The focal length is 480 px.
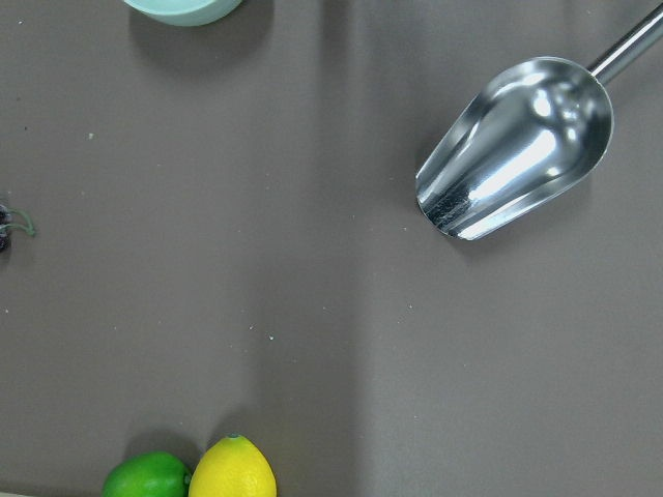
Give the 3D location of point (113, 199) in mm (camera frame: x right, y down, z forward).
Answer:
(-196, -43, 427)

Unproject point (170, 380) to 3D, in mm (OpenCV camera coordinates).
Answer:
(-139, 114, 410)

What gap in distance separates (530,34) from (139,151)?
34.5 centimetres

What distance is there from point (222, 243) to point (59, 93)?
21.3cm

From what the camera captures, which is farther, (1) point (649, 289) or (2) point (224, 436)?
(2) point (224, 436)

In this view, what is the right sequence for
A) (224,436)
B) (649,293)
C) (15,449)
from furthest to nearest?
(15,449), (224,436), (649,293)

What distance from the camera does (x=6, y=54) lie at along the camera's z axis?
452mm

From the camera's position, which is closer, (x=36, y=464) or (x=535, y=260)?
(x=535, y=260)

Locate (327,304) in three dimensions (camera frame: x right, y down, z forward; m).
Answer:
(-0.004, 0.048, 0.394)

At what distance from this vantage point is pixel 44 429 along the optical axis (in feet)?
1.392

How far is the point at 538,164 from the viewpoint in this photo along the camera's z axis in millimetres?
354

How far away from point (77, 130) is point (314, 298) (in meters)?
0.267

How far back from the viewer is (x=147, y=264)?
41.9 cm

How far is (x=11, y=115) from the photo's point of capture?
447 millimetres

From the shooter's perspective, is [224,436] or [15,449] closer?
[224,436]

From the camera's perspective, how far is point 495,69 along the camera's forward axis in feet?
1.267

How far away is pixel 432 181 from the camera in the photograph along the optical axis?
1.223 ft

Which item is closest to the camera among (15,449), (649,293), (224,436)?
(649,293)

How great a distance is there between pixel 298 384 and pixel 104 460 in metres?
0.186

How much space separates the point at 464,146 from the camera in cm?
36.2

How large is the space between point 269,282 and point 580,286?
0.805 feet

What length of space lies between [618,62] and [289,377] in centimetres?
34.0

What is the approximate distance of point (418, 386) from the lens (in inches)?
14.97
